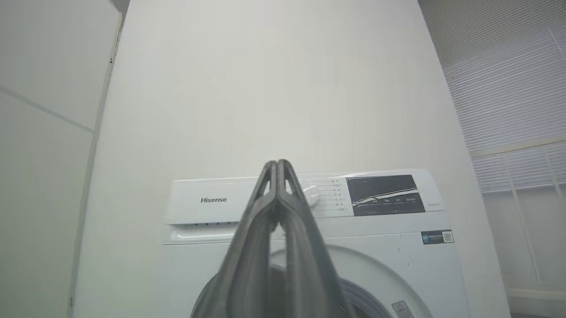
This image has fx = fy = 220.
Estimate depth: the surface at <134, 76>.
around 1.122 meters
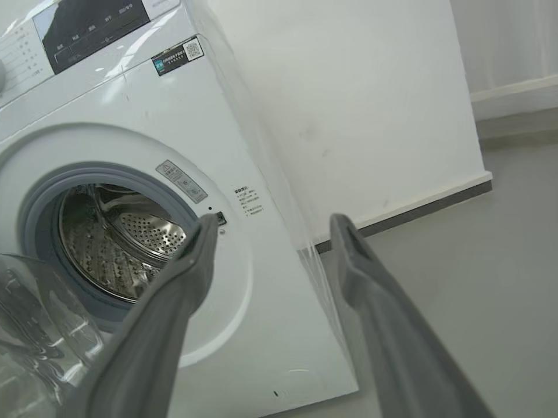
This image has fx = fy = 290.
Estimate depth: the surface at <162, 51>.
around 0.364 meters
